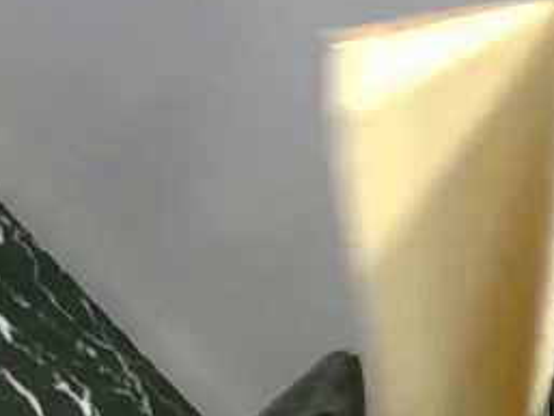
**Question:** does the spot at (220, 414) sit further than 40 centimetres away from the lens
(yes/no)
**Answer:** Yes.

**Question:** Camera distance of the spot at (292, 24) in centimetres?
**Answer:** 83.0 centimetres.

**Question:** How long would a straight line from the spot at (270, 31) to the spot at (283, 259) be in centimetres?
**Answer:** 20.9 centimetres.

